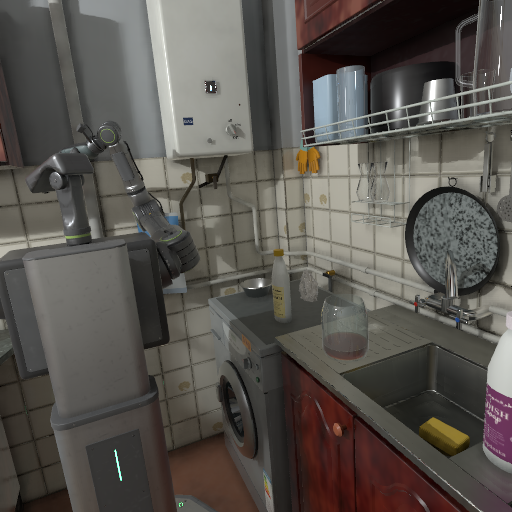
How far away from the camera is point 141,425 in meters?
0.89

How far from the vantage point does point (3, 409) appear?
166.2 cm

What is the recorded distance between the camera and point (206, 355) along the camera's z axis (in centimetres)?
200.9

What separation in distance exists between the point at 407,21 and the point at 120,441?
130.9cm

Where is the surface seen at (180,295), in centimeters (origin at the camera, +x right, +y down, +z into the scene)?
(-37.9, 19.8, 189.2)

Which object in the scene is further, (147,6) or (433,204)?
(147,6)

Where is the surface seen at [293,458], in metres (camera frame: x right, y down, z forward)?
(0.131, 0.709, 1.321)

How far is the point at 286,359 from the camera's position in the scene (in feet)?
4.05

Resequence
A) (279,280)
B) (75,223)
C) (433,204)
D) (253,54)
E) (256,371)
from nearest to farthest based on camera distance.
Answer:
(75,223) < (433,204) < (256,371) < (279,280) < (253,54)

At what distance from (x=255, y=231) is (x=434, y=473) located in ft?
4.66

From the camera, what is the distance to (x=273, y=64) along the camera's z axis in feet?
5.89

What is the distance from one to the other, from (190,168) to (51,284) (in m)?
1.13

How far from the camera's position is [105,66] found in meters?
1.59

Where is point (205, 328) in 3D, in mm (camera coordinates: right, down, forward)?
(-265, 381, 1979)

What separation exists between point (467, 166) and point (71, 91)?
4.806 feet

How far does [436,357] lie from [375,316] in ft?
0.88

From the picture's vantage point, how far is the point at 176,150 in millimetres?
1544

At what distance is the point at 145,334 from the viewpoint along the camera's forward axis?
994 mm

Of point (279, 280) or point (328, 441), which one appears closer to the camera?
point (328, 441)

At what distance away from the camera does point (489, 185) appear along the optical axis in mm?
1005

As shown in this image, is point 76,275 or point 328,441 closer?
point 76,275

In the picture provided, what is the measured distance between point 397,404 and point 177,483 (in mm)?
1246

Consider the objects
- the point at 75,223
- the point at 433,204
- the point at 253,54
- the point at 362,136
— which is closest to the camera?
the point at 75,223
